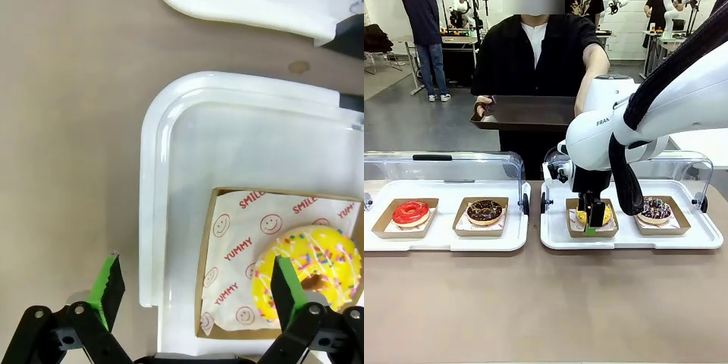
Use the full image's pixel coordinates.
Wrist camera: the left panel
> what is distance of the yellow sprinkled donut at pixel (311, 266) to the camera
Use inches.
6.9 inches.
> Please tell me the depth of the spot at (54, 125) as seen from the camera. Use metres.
0.199 metres.
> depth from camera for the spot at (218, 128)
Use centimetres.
18.7 centimetres.
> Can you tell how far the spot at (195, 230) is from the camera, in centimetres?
20.9 centimetres.
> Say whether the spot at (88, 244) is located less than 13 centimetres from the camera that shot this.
No.
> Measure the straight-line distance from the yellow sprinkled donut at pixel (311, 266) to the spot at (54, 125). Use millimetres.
222 millimetres.
